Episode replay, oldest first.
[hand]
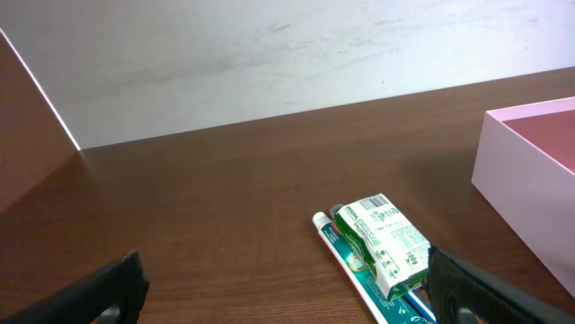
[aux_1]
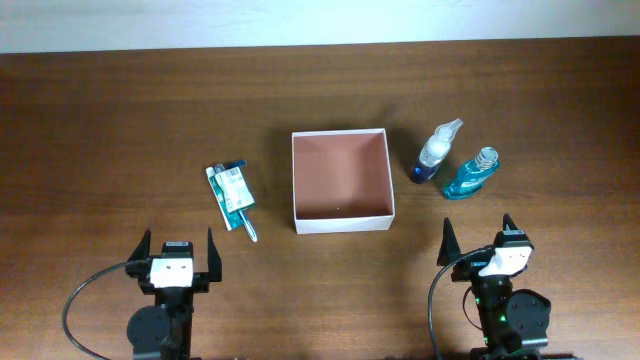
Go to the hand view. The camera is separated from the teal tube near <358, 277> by 0.256 m.
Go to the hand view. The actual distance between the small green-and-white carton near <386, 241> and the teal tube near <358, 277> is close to 0.043 m.
